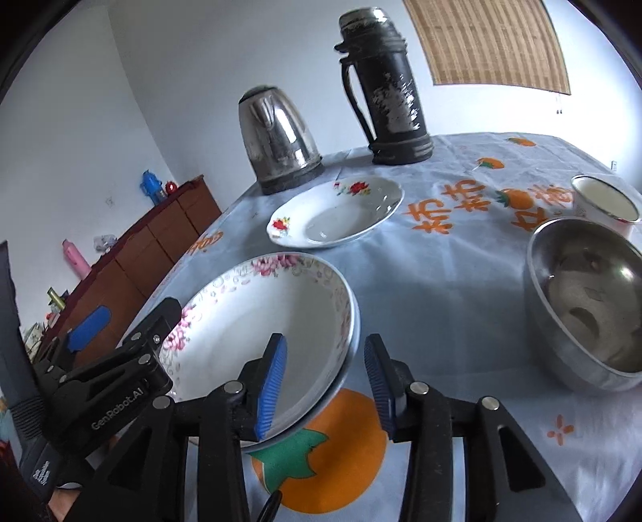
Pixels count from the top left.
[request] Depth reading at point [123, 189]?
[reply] Around 65.8 inches
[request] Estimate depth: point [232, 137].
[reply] Around 69.7 inches
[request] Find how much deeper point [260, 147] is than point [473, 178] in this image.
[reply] Around 6.7 inches
